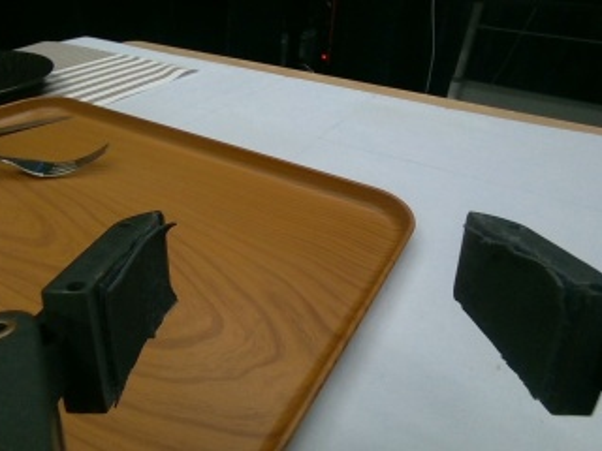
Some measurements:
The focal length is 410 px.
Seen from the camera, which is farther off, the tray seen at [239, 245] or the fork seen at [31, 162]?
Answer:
the fork
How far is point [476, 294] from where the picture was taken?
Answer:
9.6 centimeters
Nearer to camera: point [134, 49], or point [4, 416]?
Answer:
point [4, 416]
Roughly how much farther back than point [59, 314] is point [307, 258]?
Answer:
16.3 centimeters
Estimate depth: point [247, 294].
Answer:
20.0 centimeters
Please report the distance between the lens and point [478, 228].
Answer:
9.5 centimeters
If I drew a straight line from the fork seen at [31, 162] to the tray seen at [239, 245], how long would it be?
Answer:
16.6 centimeters
